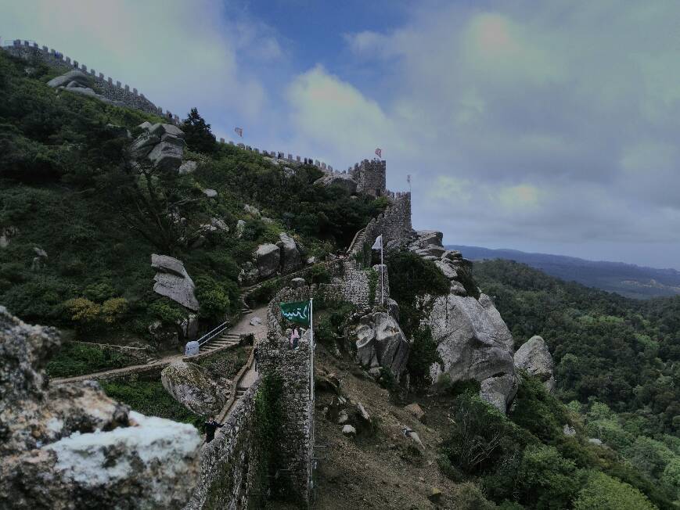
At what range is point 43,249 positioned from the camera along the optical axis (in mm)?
19799

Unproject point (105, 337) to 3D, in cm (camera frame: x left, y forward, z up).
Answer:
(970, 1699, -341)

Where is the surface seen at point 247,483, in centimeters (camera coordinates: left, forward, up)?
(221, 982, -547)

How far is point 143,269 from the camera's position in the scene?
20.7 m

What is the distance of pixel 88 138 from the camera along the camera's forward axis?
21082 millimetres

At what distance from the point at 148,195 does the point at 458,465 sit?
23680 millimetres

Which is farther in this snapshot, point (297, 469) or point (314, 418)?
point (314, 418)

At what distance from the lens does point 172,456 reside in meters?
2.50

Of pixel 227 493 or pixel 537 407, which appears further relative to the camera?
pixel 537 407

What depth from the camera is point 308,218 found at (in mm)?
34466

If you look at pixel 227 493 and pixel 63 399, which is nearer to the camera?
pixel 63 399

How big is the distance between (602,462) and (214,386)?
20862mm

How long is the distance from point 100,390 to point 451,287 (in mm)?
25952

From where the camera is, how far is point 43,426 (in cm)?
251

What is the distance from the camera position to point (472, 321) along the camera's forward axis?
2485 centimetres

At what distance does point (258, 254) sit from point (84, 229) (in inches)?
393

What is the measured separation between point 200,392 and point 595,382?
78.1 m

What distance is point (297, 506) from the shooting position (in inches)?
444

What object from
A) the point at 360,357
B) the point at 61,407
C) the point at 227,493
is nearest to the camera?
the point at 61,407

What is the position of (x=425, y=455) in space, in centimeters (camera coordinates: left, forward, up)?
(-349, 1682, -821)

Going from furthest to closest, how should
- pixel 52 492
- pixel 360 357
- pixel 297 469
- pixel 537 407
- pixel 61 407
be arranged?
pixel 537 407 → pixel 360 357 → pixel 297 469 → pixel 61 407 → pixel 52 492

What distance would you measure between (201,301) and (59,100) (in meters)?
27.8

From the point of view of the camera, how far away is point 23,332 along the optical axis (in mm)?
2750
